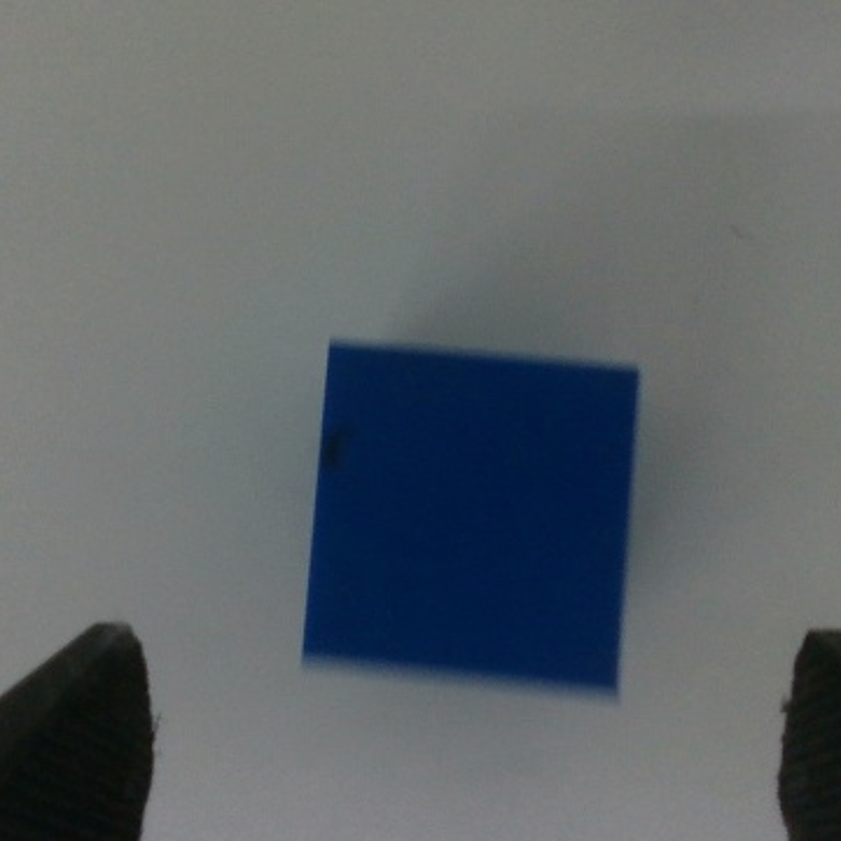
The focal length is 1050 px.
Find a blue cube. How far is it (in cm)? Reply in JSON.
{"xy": [473, 480], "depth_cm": 16.8}
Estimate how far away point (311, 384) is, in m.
0.22
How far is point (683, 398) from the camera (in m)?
0.21
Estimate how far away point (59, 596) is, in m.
0.22
